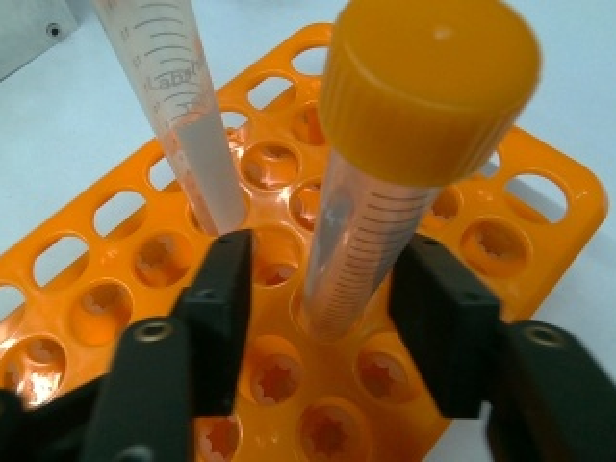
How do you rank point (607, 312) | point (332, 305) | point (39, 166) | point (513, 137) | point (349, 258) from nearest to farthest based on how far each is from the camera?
point (349, 258) < point (332, 305) < point (513, 137) < point (607, 312) < point (39, 166)

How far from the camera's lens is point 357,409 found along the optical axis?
10.1cm

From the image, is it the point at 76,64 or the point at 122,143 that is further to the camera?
the point at 76,64

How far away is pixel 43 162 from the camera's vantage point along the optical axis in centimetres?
19.6

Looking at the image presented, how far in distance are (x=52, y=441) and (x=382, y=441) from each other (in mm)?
70

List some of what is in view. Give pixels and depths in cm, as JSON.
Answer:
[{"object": "orange-capped tube", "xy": [374, 222], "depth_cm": 5.2}, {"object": "uncapped graduated tube", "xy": [181, 106], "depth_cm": 8.4}, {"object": "orange rack", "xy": [545, 193], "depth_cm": 18.2}]

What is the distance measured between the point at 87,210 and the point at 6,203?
0.092m

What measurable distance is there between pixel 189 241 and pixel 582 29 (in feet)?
0.761

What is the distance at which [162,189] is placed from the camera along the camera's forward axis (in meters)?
0.135

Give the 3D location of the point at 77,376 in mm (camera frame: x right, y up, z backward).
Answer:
(-60, -38, -104)

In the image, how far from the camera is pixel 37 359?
10.9 cm

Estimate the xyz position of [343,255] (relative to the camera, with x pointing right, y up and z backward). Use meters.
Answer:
(0.005, -0.004, -0.066)

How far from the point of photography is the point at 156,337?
0.062m

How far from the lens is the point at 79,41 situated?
9.19 inches

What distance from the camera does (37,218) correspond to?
0.596 ft

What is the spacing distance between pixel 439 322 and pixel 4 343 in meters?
0.113

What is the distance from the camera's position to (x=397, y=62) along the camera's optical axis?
38 mm

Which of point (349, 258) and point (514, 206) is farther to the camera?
point (514, 206)
